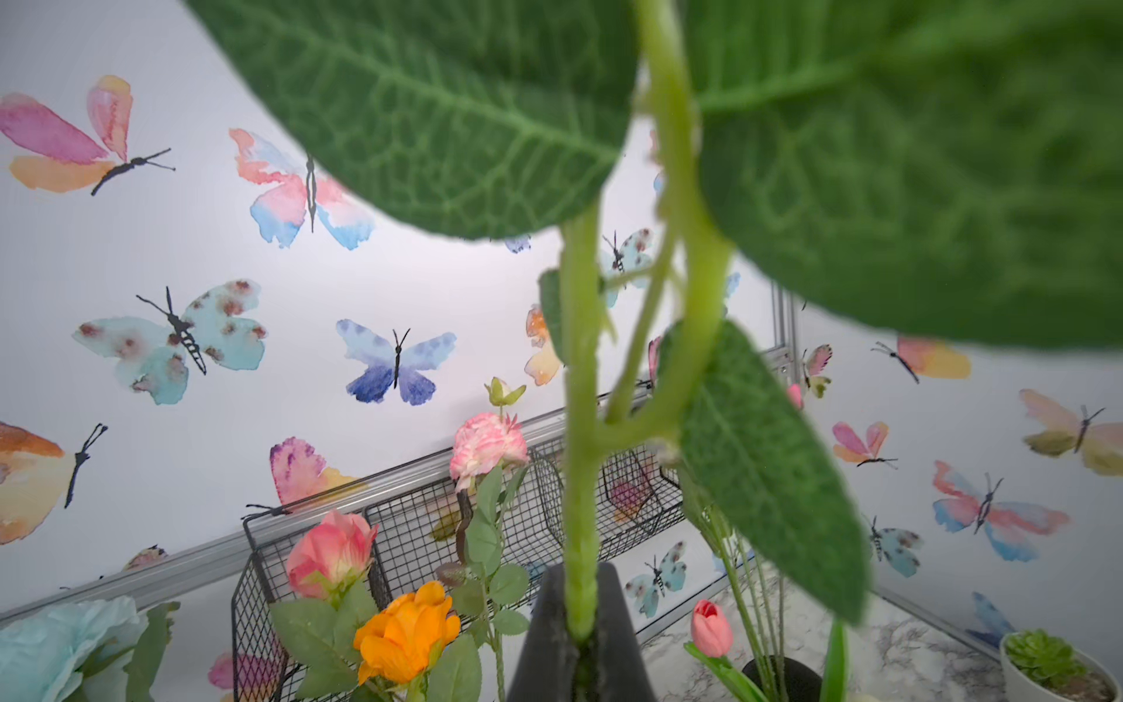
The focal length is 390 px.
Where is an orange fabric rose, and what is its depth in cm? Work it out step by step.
Location: (411, 627)
Opposite edges: (382, 612), (426, 668)
Apparent size = sqrt((426 - 382)**2 + (668 - 612)**2) = 71 px
Real size ~ 5.1 cm
Distance = focal length * real size / apparent size = 390 * 5.1 / 71 = 28.0 cm
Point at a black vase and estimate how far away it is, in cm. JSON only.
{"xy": [797, 676], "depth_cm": 41.5}
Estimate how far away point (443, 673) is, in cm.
29.8
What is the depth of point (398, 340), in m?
0.49
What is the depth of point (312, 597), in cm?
31.6
